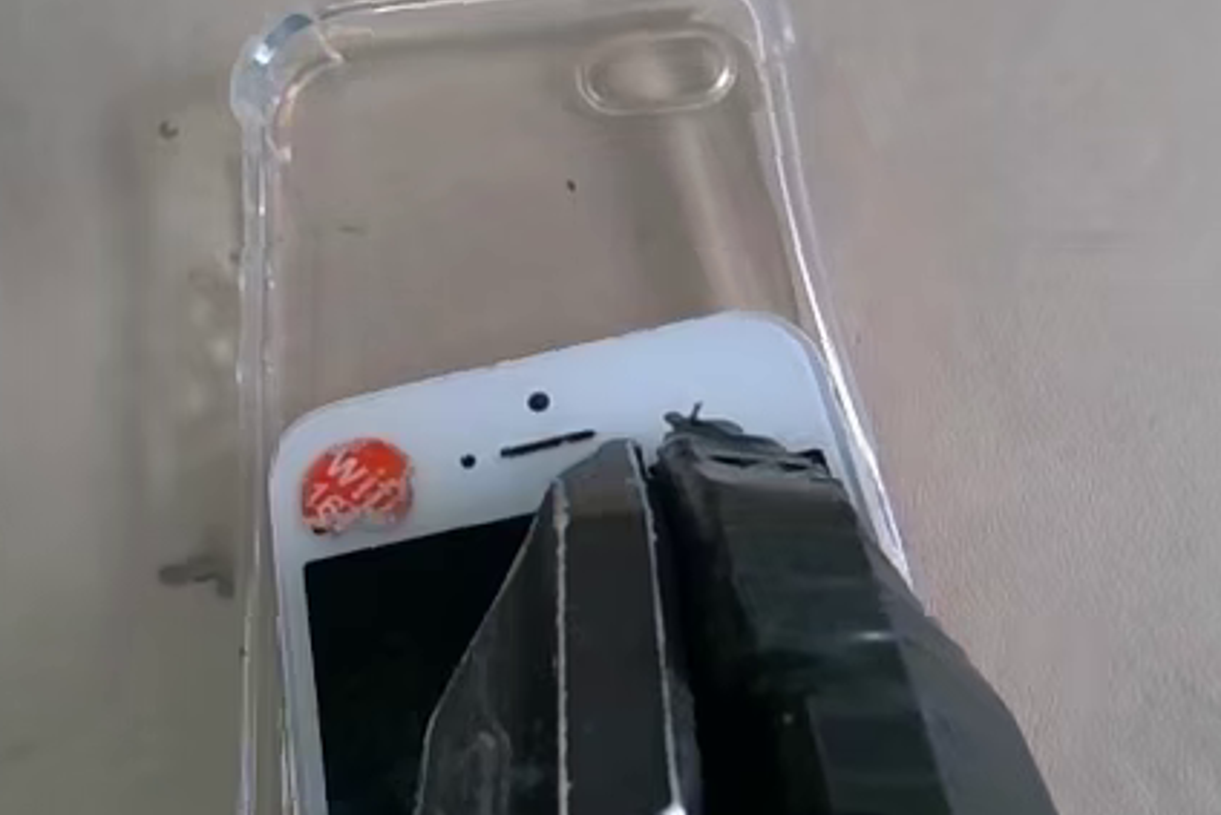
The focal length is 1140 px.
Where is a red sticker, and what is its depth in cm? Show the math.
Position in the image: (352, 491)
Edges: (301, 495), (411, 473)
Apparent size = sqrt((411 - 301)^2 + (495 - 473)^2) = 112 px
Real size ≈ 1.1 cm
Distance = focal length * real size / apparent size = 1140 * 1.1 / 112 = 11.2 cm
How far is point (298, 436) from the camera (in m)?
0.116
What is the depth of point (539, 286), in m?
0.126
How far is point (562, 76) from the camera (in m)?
0.133
